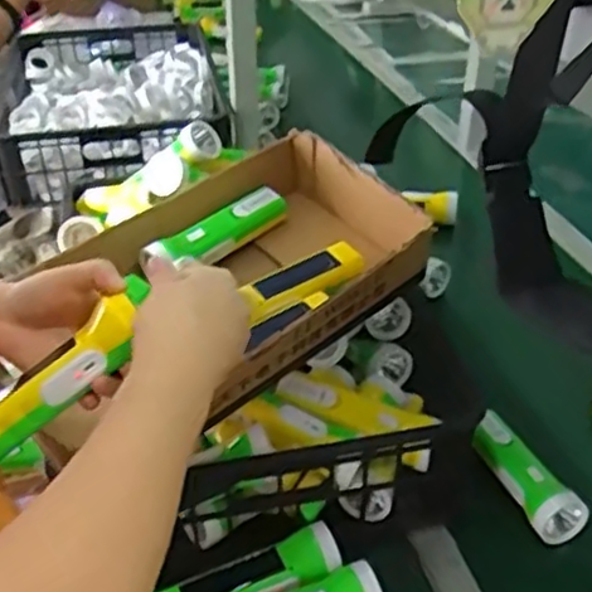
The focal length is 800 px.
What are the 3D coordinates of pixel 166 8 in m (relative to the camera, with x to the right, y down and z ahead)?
(-0.374, -0.832, 2.343)

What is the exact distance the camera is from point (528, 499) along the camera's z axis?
2.621ft

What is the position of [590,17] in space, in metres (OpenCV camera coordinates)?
(0.169, -0.160, 0.462)

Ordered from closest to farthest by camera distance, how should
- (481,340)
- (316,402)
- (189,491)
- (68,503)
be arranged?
(68,503), (189,491), (316,402), (481,340)

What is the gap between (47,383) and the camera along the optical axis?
53.1 centimetres

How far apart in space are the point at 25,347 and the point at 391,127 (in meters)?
0.323

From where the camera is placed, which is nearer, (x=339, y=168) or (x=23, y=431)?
(x=23, y=431)

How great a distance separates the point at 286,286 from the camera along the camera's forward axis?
0.788 m

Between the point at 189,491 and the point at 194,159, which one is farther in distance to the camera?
the point at 194,159

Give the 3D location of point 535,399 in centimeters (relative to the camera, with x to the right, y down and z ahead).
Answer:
(29.5, 12.8, 97.9)

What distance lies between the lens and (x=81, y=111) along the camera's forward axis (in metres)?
1.442

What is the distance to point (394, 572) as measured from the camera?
748 mm

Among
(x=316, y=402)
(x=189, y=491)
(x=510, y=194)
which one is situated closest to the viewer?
(x=510, y=194)

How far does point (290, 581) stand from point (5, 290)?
0.358 metres

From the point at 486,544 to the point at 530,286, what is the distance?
1.316 ft

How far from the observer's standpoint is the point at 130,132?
1.348 m

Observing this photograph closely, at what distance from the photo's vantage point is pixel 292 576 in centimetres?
71.3

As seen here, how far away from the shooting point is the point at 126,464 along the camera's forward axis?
13.42 inches

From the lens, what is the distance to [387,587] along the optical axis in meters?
0.723

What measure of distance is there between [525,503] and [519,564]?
61 mm

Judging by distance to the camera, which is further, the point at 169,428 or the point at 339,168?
the point at 339,168

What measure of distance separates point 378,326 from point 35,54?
3.760 feet

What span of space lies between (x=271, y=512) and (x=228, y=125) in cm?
82.0
